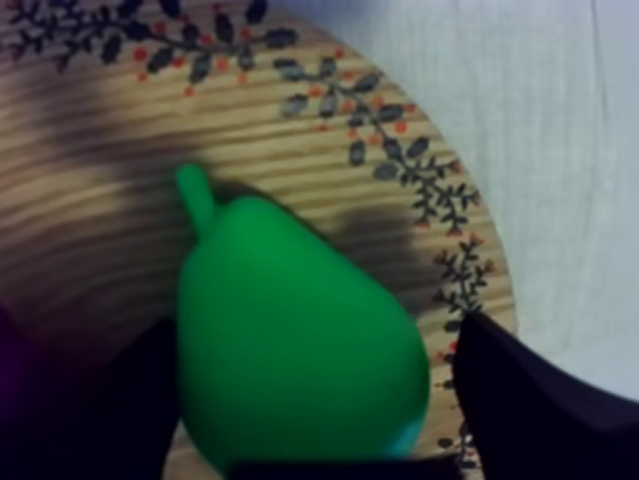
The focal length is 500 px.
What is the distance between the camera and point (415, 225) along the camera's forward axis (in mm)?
166

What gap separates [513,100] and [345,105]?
86 mm

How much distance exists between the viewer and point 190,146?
140mm

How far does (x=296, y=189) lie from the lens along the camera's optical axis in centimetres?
15.2

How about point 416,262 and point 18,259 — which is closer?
point 18,259

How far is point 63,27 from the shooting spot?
0.377ft

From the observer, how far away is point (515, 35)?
0.605 feet

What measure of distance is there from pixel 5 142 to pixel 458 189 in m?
0.149

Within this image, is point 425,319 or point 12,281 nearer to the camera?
point 12,281

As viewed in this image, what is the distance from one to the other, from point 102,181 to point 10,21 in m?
0.057

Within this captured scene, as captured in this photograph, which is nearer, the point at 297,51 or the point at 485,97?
the point at 297,51

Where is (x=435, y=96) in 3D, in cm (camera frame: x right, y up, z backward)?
(4.4, 5.4, -17.8)

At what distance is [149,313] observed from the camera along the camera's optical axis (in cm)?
15.2

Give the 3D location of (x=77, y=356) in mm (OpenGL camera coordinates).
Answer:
(-81, -39, -148)

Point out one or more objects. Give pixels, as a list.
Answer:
- pear [288, 346]

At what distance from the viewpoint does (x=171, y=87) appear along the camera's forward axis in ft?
0.434

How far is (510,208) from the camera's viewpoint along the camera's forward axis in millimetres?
199

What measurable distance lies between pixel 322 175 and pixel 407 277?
47 millimetres
